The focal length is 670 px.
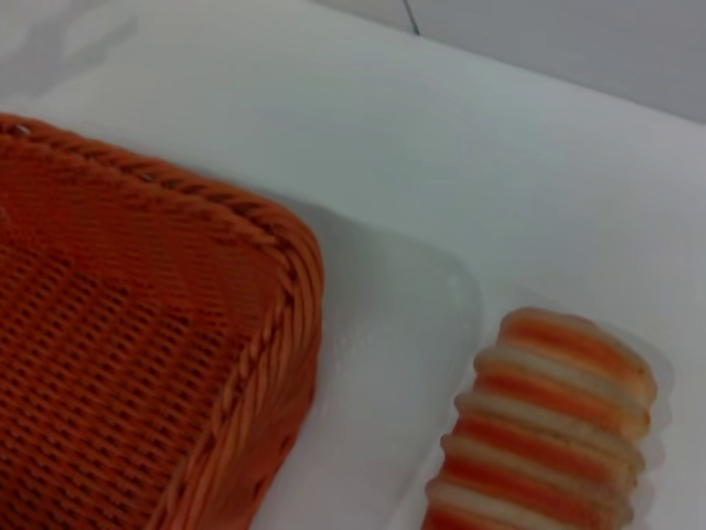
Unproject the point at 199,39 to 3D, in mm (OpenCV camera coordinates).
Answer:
(-101, -142, 420)

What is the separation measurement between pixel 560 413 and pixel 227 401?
0.109 metres

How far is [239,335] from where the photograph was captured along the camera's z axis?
0.298 m

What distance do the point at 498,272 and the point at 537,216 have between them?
0.030 meters

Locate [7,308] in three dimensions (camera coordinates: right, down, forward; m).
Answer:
(-0.181, 0.022, 0.346)

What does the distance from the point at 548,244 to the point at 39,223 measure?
245 millimetres

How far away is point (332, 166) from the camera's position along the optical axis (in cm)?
33.7

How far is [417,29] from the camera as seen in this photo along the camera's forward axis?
0.356m

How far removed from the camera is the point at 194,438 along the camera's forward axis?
11.21 inches

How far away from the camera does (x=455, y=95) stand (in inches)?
13.05

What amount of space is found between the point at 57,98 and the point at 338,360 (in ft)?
0.939

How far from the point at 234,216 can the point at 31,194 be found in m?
0.141

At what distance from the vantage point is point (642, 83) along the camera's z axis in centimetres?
28.7

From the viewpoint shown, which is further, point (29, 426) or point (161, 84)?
point (161, 84)

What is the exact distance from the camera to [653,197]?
275 millimetres

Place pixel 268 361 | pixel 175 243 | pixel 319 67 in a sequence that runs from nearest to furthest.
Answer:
pixel 268 361 → pixel 175 243 → pixel 319 67

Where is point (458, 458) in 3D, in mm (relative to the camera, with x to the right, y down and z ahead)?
(33, 65, 228)

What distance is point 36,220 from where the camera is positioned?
33.2cm

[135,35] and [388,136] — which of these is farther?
[135,35]

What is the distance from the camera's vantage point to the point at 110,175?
10.48 inches

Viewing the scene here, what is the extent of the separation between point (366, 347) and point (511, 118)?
12.8 centimetres

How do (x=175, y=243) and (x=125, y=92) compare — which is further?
(x=125, y=92)

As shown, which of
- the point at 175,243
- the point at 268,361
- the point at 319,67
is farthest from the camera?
the point at 319,67
